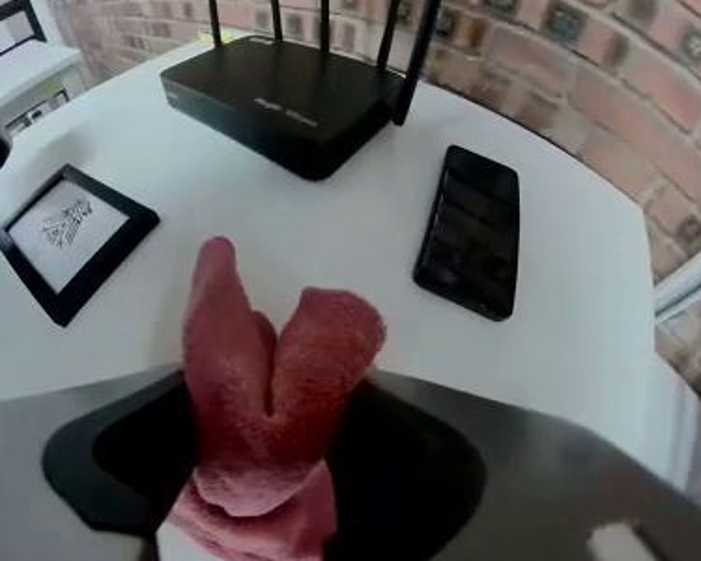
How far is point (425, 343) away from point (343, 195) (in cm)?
13.3

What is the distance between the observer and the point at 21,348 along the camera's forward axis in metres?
0.12

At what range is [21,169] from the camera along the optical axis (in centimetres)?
17.4

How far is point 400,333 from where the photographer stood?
19.5cm

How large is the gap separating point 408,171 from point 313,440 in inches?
9.71

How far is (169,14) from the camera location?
1.391ft

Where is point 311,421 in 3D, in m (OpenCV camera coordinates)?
(-0.010, 0.042, 0.083)

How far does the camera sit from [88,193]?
17.6 cm

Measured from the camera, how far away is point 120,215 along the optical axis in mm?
175

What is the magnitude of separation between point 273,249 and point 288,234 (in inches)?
0.70

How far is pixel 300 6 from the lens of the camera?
337mm

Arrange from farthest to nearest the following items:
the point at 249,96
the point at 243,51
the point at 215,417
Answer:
the point at 243,51
the point at 249,96
the point at 215,417

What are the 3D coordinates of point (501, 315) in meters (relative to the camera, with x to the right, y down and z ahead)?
(0.109, 0.027, 0.207)

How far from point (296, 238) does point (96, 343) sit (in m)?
0.17

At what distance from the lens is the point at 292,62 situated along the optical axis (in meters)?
0.26

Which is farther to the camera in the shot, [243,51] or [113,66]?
[113,66]

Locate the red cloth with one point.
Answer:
(260, 388)

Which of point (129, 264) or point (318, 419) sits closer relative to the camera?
point (318, 419)
